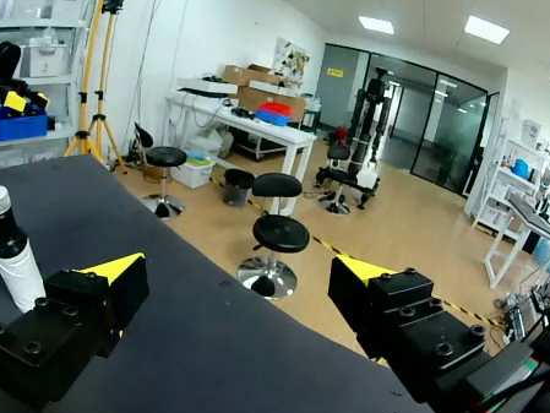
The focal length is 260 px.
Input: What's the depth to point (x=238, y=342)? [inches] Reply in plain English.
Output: Point (x=238, y=342) appears at a camera distance of 12.1in.
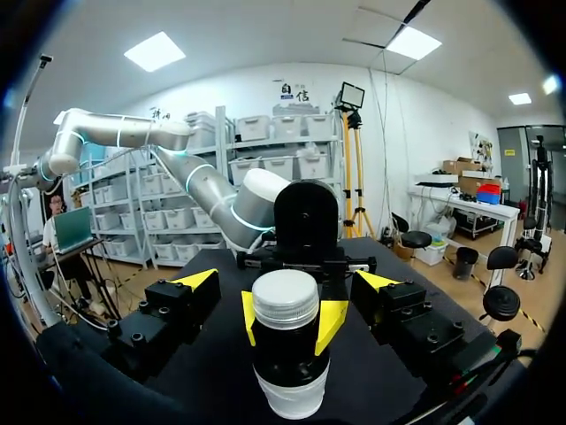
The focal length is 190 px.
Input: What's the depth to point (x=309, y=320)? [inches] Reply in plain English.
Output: Point (x=309, y=320) appears at a camera distance of 3.6in.
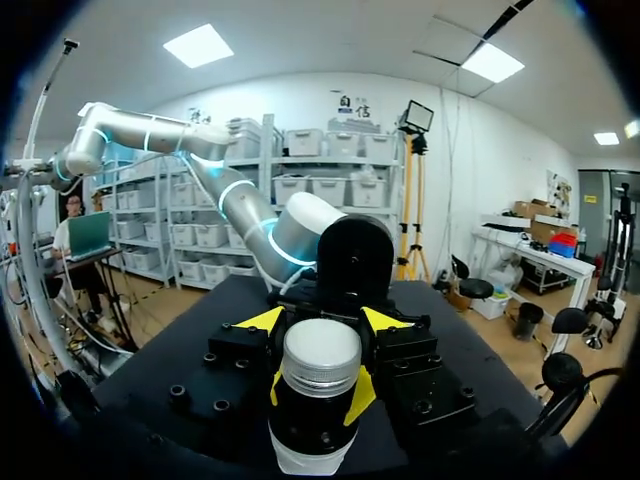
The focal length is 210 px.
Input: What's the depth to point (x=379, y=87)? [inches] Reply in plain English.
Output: Point (x=379, y=87) appears at a camera distance of 75.7in.
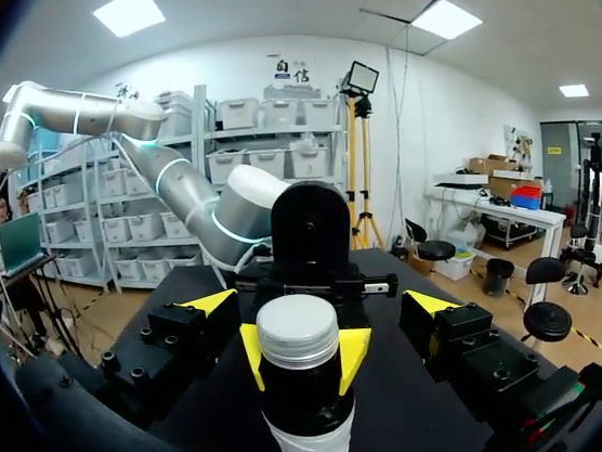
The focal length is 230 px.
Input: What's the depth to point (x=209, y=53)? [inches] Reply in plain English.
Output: Point (x=209, y=53) appears at a camera distance of 69.3in.
